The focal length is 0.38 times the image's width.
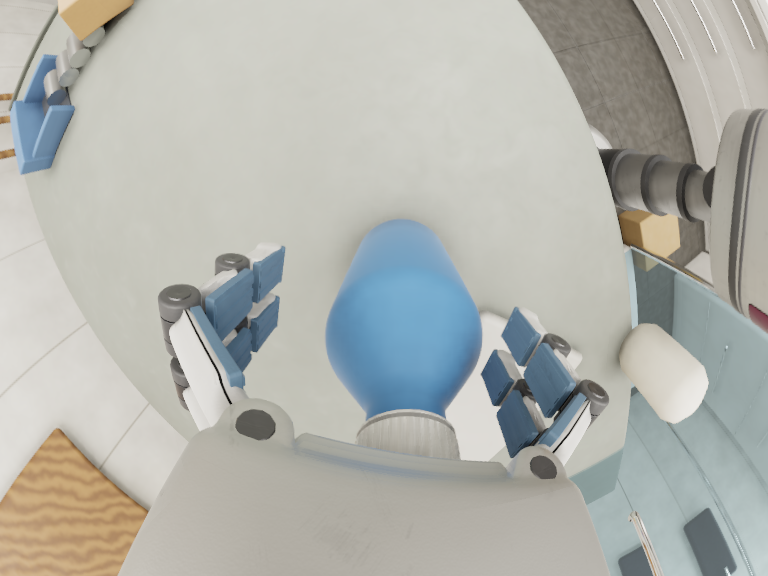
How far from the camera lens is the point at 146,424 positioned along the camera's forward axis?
1.827 ft

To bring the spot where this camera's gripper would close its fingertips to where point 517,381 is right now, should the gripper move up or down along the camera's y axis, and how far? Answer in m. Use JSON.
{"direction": "down", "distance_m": 0.032}

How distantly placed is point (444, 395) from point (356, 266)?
4.20 inches

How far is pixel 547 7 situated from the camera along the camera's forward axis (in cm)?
72.2

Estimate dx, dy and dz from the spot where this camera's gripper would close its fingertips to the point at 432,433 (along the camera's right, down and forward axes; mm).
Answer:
(12, 36, -56)

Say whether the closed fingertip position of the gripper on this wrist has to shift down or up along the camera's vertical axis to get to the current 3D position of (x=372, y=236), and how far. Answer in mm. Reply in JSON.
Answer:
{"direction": "up", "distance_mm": 62}

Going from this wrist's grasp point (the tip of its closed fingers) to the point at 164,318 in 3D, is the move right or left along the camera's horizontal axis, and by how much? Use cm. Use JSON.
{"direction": "left", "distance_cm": 7.1}

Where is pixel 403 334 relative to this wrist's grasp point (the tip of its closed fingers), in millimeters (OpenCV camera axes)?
(4, 6, -16)

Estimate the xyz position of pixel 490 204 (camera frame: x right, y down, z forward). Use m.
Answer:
(0.117, -0.092, 0.294)

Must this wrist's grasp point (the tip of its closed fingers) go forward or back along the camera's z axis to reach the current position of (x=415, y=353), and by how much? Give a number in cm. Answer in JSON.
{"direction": "back", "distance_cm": 2.2}

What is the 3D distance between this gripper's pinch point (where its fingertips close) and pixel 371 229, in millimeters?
184

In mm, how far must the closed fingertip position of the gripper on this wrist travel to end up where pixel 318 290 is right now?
214

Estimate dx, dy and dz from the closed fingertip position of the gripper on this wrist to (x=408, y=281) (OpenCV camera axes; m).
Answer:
(0.008, -0.018, 0.000)

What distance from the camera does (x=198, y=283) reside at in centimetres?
34.9

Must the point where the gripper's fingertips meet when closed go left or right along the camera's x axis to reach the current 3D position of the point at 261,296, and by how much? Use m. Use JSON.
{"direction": "left", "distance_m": 0.058}

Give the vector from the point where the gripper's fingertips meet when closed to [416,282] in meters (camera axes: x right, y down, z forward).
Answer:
(0.012, -0.018, 0.000)

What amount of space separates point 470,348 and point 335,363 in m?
0.075

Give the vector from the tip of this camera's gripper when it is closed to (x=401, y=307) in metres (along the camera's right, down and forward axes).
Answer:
(0.004, -0.006, -0.008)

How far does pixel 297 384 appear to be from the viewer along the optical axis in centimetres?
41.0

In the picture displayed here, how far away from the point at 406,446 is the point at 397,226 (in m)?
0.208
